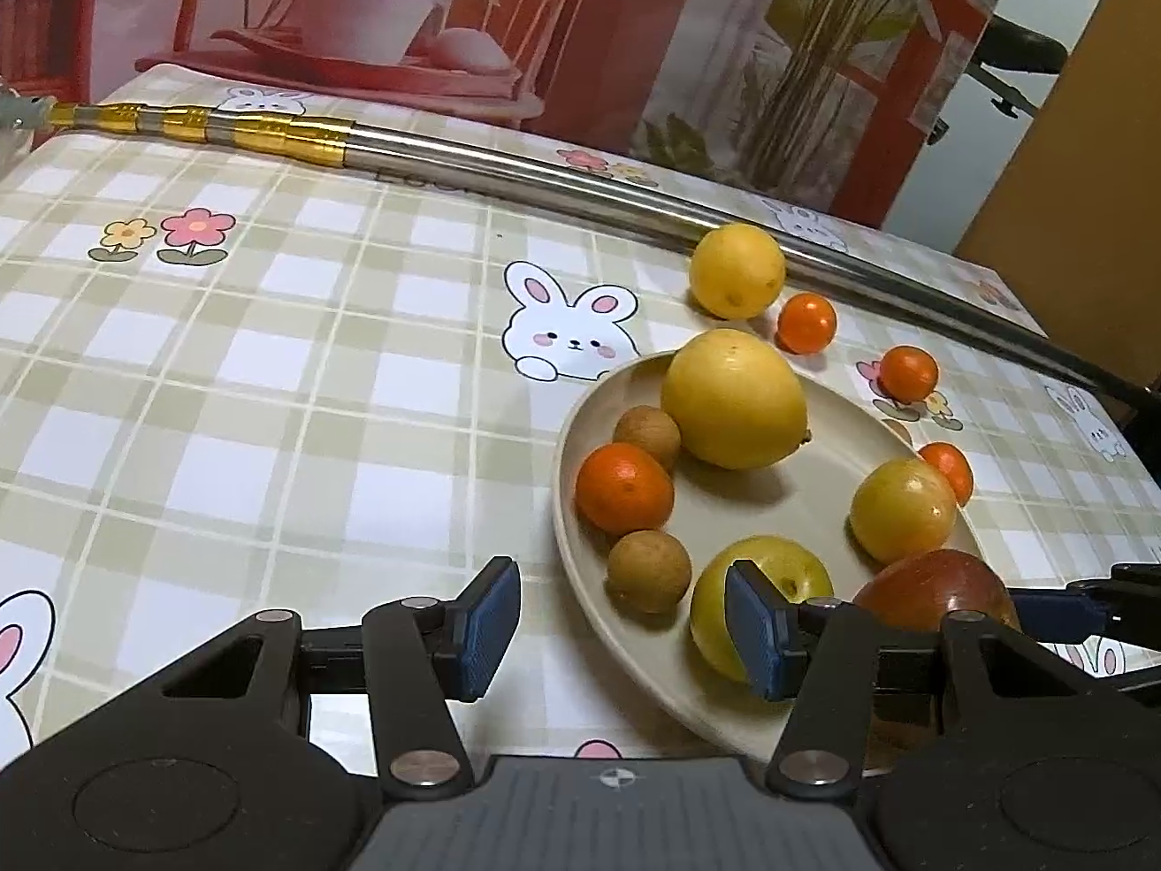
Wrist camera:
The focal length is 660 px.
If the gripper were directly over the apple near <924, 585> but should be over the large lemon near <732, 398>, which way should it shift to correct the error, right or left?

Left

If the arm slides the apple near <924, 585> to the right in the image, does that move it toward or away from the large lemon near <732, 398>?

Away from

If this picture were rotated 90 degrees clockwise, which of the large lemon near <732, 398> or the apple near <924, 585> would be further left?

The apple

